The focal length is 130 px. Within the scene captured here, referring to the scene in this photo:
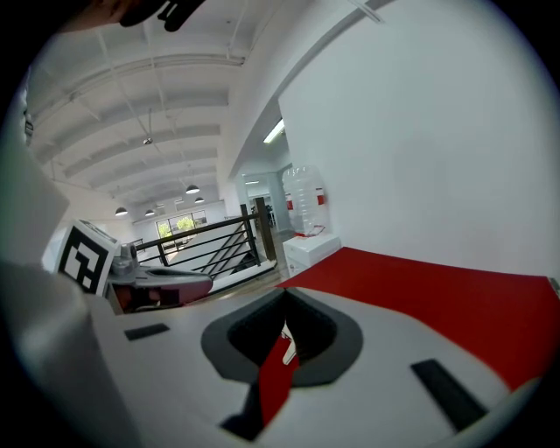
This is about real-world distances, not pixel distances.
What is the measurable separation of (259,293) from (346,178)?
783 millimetres

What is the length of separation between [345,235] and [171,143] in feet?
16.544

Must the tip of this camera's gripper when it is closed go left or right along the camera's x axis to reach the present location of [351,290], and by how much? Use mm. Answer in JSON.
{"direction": "right", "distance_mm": 271}

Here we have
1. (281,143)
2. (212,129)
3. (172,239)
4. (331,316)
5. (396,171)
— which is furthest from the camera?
(281,143)

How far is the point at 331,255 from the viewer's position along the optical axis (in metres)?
0.776

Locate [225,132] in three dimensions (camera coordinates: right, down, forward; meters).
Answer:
(-1.543, -2.352, 2.895)

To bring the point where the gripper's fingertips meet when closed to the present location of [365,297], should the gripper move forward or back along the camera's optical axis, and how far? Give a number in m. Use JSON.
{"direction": "forward", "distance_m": 0.293}

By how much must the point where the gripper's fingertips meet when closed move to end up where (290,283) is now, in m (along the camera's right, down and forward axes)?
(0.039, 0.240, 0.497)

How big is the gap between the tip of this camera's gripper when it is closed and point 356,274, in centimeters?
58.0

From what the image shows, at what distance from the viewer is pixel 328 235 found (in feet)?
2.840

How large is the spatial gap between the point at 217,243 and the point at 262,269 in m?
1.088

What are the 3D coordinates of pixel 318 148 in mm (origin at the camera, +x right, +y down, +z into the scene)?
(233, -501, 809)

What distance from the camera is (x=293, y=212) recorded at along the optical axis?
823 mm

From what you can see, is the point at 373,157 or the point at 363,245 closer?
the point at 373,157

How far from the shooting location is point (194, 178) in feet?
15.252

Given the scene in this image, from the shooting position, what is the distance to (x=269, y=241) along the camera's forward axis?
93.54 inches

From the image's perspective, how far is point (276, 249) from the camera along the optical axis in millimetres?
3306

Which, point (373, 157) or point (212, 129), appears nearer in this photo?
point (373, 157)

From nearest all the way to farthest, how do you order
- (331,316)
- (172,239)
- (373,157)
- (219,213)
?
(331,316) → (373,157) → (172,239) → (219,213)

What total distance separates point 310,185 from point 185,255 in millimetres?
2451

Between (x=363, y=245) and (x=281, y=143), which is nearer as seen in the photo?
(x=363, y=245)

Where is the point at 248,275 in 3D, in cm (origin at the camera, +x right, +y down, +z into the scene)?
(-61.9, 90.1, 212.3)

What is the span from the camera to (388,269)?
19.32 inches

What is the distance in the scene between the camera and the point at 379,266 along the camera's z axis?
21.13 inches

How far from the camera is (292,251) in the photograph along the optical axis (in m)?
0.859

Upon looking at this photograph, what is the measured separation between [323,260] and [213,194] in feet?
17.604

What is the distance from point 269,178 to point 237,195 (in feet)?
4.787
